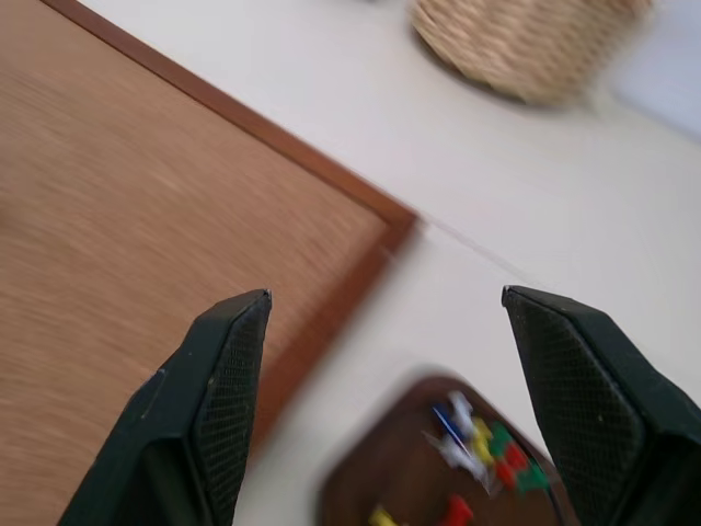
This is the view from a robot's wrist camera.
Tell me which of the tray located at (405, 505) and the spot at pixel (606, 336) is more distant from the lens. tray located at (405, 505)
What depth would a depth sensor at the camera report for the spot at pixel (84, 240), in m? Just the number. 0.172
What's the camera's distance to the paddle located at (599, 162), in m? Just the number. not found
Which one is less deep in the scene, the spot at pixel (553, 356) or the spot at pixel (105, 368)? spot at pixel (553, 356)
